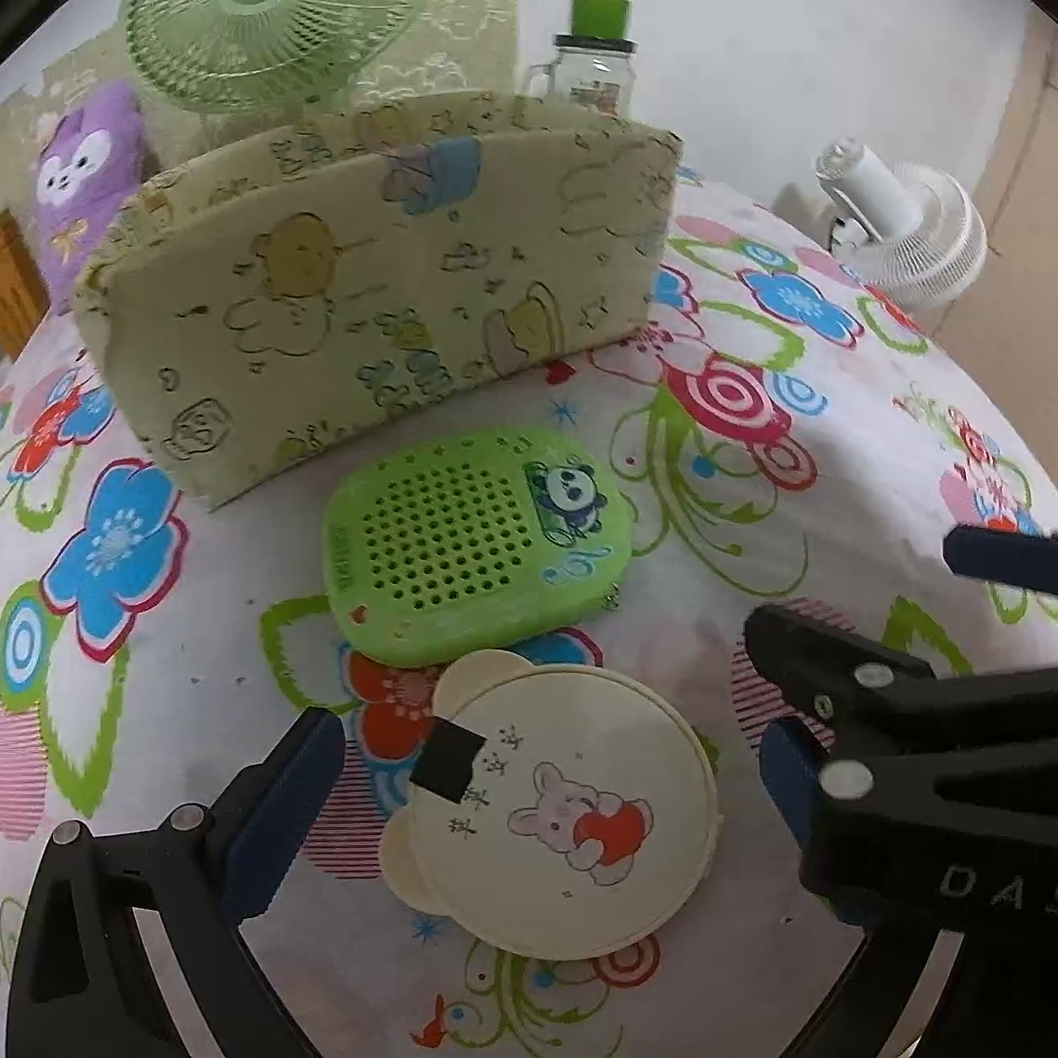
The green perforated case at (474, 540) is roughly 9.2 cm across.
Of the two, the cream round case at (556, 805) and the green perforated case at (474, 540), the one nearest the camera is the cream round case.
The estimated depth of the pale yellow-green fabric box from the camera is 12.1 cm.
